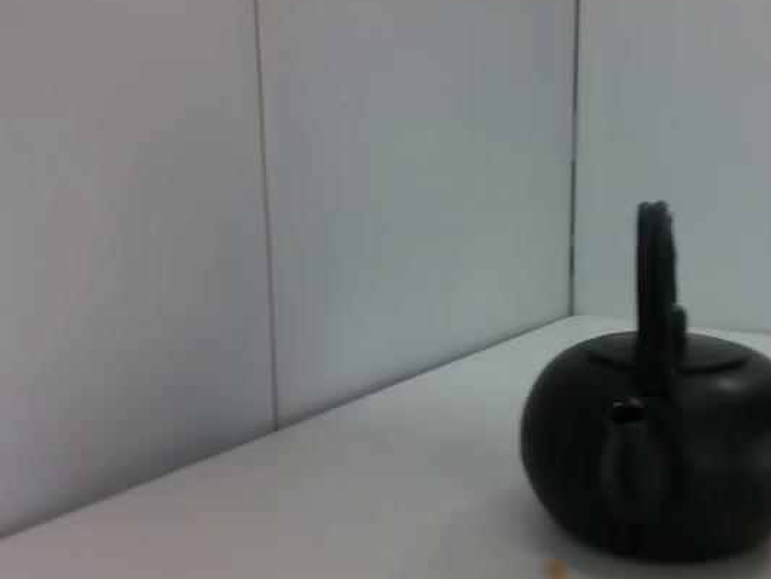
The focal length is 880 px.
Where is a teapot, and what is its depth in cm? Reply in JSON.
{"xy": [667, 439], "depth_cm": 36.6}
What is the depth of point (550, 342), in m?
0.807
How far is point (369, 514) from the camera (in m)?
0.455
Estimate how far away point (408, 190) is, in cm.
68.0
